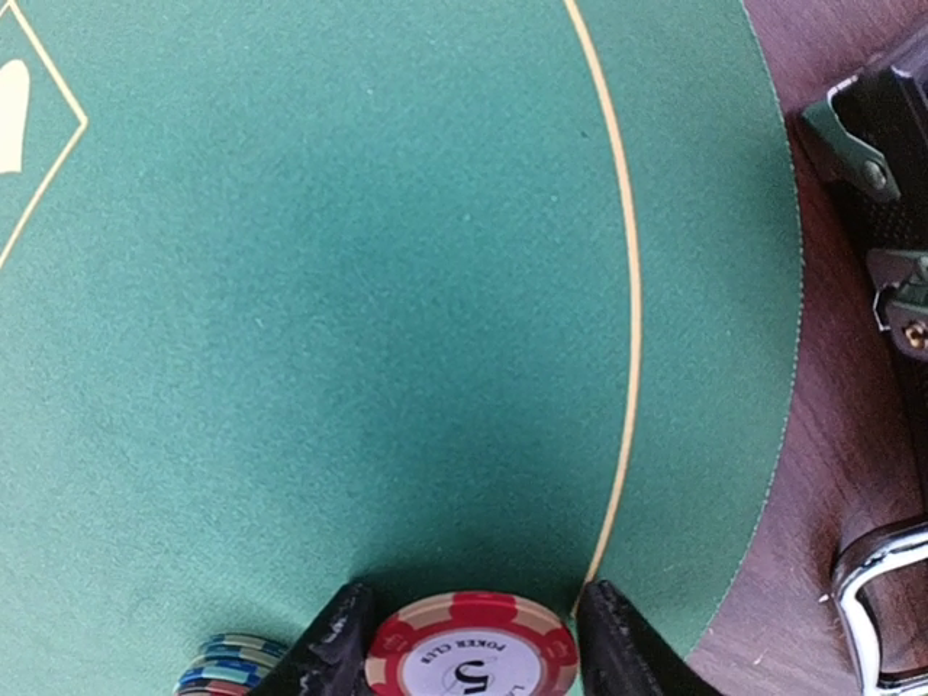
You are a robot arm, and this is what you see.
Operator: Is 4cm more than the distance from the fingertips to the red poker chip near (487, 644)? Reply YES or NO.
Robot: YES
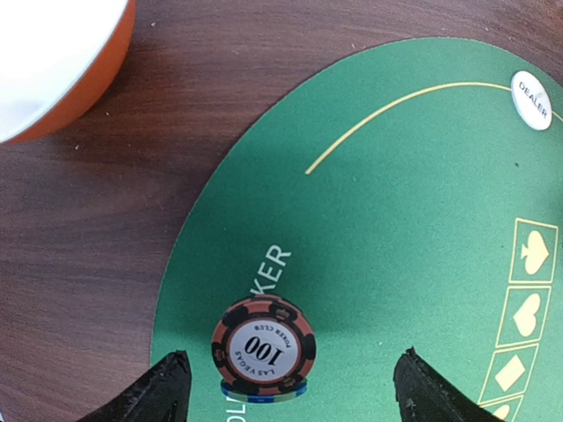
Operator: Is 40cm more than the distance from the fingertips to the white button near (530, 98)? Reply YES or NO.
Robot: YES
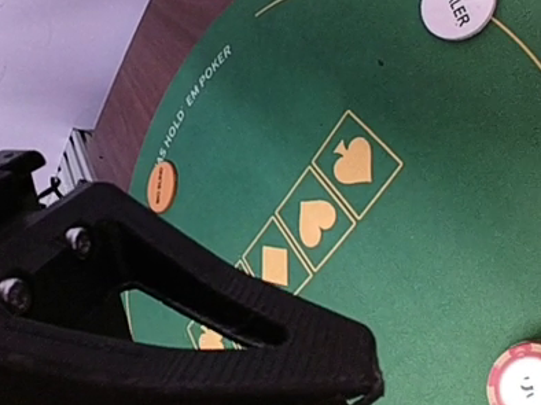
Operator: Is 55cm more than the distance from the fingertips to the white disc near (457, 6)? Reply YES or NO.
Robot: YES
